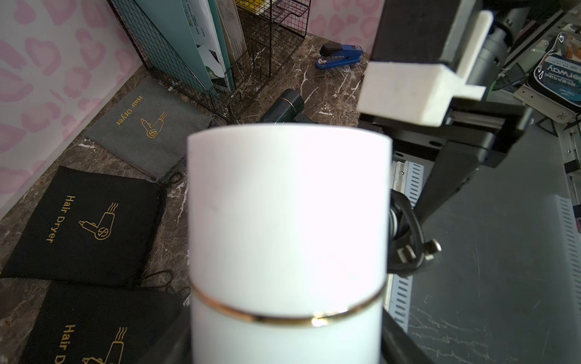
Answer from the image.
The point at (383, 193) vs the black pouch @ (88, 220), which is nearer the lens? point at (383, 193)
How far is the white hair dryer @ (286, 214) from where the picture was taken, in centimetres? 5.2
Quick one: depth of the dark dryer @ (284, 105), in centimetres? 48.5
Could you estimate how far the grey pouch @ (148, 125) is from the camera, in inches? 20.0
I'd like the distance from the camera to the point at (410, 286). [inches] 16.4
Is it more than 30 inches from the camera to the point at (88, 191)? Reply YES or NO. NO
